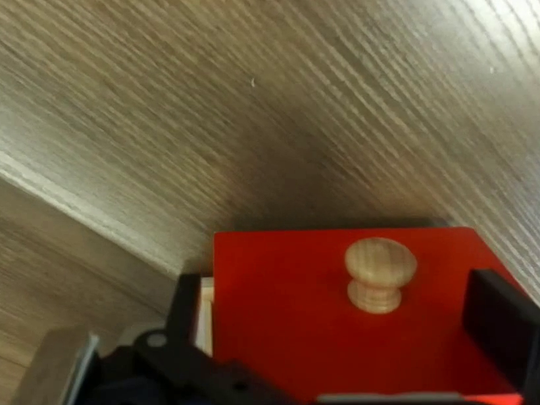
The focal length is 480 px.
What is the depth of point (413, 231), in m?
0.211
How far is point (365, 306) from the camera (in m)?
0.169
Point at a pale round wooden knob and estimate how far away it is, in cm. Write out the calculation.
Pixel: (379, 269)
Edges: (380, 237), (380, 313)
Size in pixels = 313 − 237 = 76 px
Real size ≈ 2.8 cm
Distance = focal length × real size ÷ size in pixels = 480 × 2.8 ÷ 76 = 17.7 cm
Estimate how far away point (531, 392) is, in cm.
8.9
